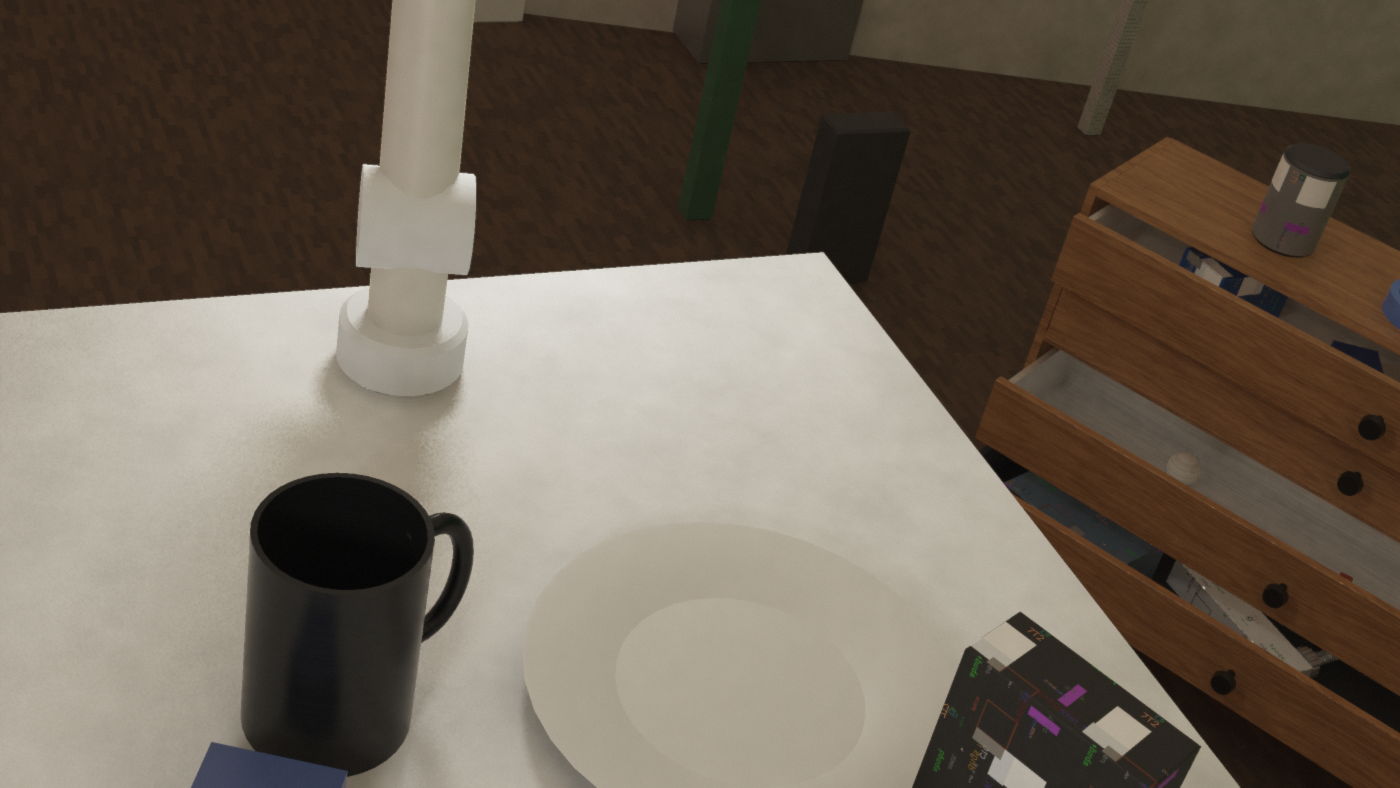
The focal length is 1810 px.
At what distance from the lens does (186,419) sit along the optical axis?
98.9cm

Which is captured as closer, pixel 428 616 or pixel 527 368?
pixel 428 616

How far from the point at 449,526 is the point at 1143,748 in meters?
0.321

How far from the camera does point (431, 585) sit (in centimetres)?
92.2

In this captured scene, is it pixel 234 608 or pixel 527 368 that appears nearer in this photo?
pixel 234 608

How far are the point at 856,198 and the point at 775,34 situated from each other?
0.747m

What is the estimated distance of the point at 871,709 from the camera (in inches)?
35.55

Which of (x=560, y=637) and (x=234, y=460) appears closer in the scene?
(x=560, y=637)

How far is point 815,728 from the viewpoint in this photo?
0.887 meters

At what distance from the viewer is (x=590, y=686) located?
0.874 m

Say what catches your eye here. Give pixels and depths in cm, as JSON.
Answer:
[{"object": "mug", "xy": [341, 643], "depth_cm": 76.1}]

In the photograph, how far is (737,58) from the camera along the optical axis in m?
2.715

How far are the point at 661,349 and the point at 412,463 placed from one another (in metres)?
0.198

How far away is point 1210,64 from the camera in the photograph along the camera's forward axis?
3571 mm

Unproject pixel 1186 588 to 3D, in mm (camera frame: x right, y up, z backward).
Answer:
(580, -232, -2156)

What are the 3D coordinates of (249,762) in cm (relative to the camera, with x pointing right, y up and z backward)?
(-19.0, -15.6, -76.5)

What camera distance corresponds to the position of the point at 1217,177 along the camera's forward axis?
7.090ft

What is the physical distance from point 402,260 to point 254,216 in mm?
1748
